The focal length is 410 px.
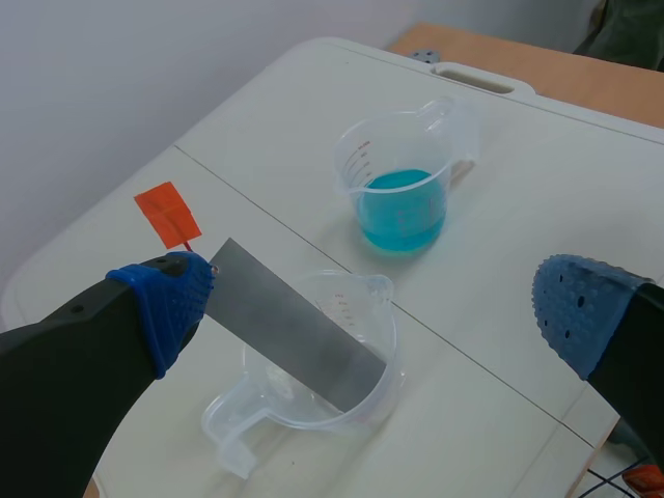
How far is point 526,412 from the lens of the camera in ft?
0.848

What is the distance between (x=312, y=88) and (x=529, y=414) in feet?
1.450

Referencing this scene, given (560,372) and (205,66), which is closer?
(560,372)

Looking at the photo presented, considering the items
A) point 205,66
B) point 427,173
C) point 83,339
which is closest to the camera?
point 83,339

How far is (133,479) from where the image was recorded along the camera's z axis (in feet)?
0.986

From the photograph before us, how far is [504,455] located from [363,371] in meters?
0.101

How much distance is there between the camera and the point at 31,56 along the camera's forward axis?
49.8 cm

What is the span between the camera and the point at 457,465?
0.253m

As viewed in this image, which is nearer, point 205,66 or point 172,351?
point 172,351

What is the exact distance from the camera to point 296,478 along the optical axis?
27.3 centimetres

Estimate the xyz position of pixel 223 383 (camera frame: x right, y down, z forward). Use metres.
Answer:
(-0.090, 0.101, 0.327)

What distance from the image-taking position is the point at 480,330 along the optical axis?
0.972 ft

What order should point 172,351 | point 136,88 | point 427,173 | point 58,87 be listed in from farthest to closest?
point 136,88, point 58,87, point 427,173, point 172,351

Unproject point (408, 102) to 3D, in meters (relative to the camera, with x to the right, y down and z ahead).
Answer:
(0.082, -0.177, 0.462)

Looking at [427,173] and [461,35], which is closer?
[427,173]

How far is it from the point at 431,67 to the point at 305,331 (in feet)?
1.248

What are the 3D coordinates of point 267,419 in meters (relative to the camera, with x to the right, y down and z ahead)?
(-0.051, 0.120, 0.302)

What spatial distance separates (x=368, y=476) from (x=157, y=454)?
0.536 ft

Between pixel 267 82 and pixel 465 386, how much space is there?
0.471m

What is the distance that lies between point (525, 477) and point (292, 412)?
0.144 m

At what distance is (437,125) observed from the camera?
1.079ft

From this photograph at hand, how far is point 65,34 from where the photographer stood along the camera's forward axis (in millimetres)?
511

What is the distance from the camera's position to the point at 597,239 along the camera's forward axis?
12.23 inches
